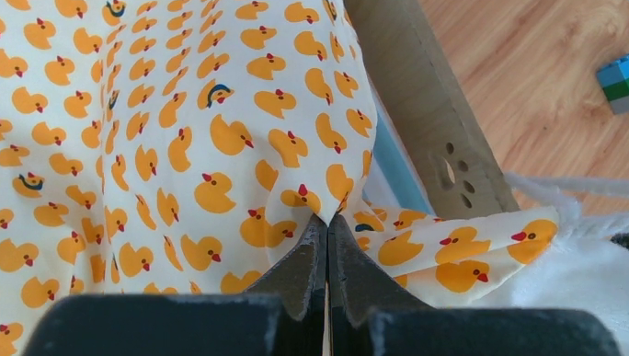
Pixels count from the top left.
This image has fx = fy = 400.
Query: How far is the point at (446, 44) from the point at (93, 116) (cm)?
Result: Close to 36.0 centimeters.
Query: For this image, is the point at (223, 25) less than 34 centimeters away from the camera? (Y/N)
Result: Y.
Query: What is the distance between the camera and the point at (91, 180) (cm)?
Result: The point at (91, 180) sits about 24.8 centimeters away.
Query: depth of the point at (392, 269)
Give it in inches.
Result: It's 5.2 inches away.
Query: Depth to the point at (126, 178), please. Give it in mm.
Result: I'd estimate 215 millimeters.
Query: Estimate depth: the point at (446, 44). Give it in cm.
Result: 43.9 centimeters or so.
